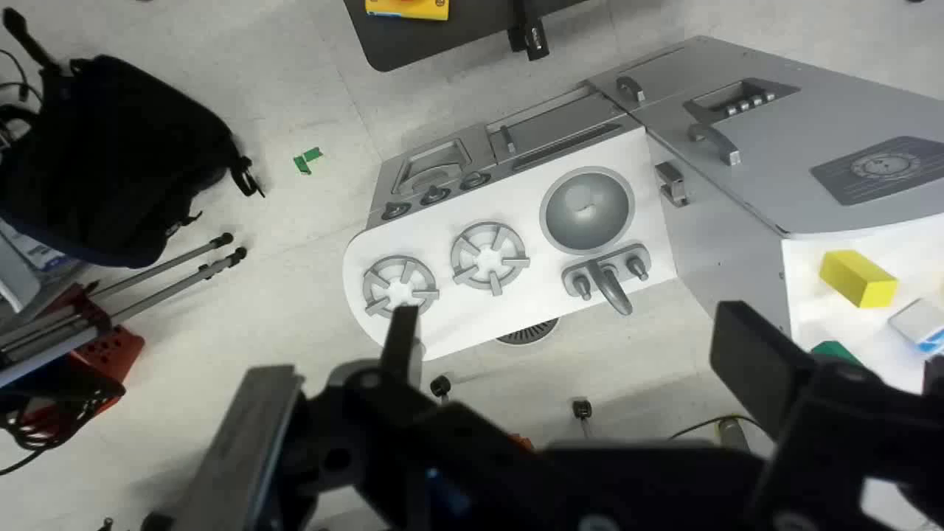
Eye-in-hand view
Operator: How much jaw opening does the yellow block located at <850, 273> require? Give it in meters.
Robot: 0.042
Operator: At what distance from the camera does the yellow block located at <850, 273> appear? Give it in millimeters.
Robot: 530
